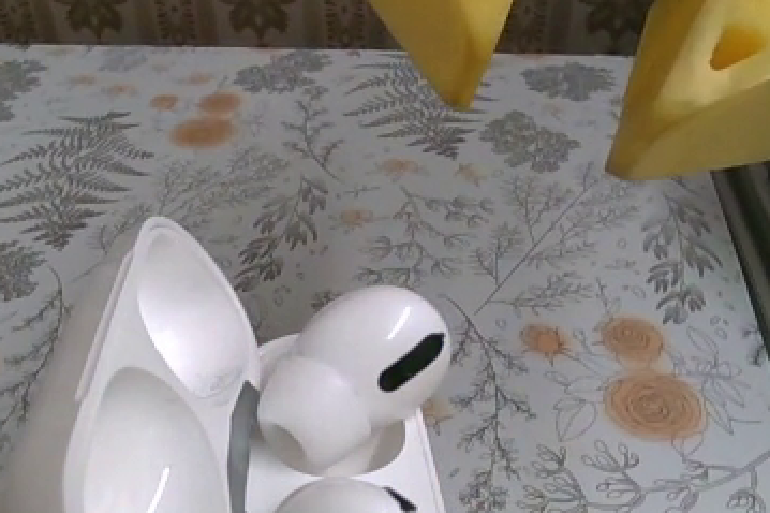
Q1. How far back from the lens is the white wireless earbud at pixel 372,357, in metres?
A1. 0.087 metres

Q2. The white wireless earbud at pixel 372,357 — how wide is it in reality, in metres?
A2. 0.014 metres

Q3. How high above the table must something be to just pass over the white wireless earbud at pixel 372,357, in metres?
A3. 0.196 metres

